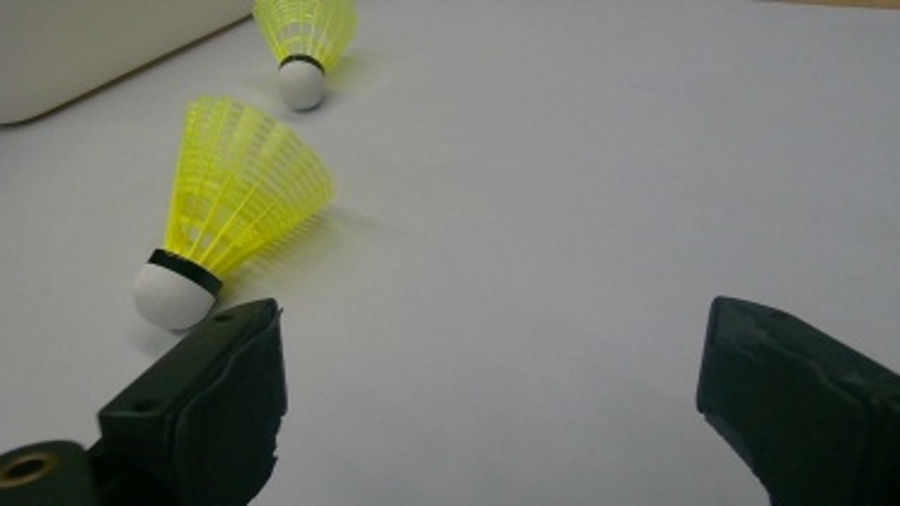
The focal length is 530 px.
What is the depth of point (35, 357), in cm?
19.2
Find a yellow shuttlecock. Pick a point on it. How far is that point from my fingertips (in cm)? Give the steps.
Where the fingertips would meet: at (487, 331), depth ≈ 11.2 cm
Yellow shuttlecock: at (252, 185), depth ≈ 19.6 cm
Ahead = object depth − fingertip depth = 19.6 − 11.2 = 8.4 cm
Right of the fingertips ≈ -8.1 cm
Down from the fingertips ≈ -4.8 cm
Distance = √(ahead² + right² + down²) = √(8.4² + (-8.1)² + (-4.8)²) = 12.6 cm
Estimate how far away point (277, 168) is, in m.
0.198
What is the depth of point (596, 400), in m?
0.157
